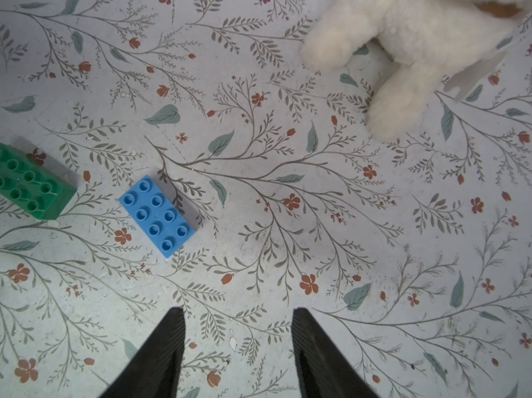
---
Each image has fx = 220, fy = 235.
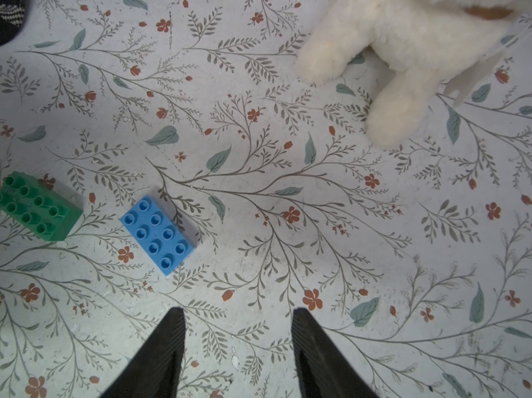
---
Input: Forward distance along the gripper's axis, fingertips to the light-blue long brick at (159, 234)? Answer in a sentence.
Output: Projected onto the approach axis, the distance from the fingertips to the light-blue long brick at (159, 234) comes to 9.9 centimetres.
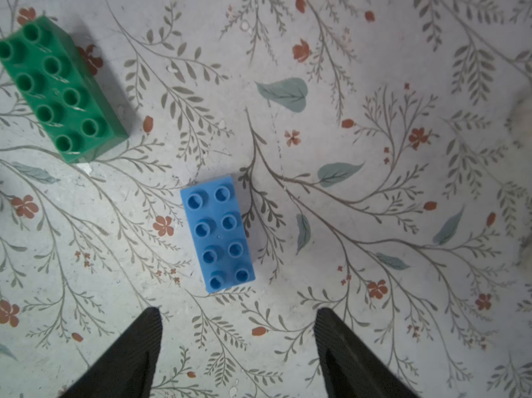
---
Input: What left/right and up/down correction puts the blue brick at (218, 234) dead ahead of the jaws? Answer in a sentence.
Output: The in-plane displacement between the gripper axis and the blue brick at (218, 234) amounts to 1.3 centimetres left and 0.7 centimetres up.
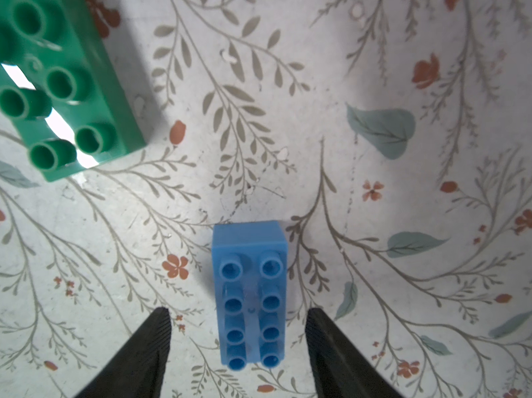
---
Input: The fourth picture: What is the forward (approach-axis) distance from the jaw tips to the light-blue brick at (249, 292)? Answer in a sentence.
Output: The light-blue brick at (249, 292) lies ahead of the gripper tips, along the gripper axis, by 0.6 centimetres.
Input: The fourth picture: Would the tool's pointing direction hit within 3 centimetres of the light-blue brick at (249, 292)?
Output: Yep.
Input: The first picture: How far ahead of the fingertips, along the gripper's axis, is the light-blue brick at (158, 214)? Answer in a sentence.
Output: The remaining forward travel before the fingers are even with the light-blue brick at (158, 214) is 10.2 centimetres.
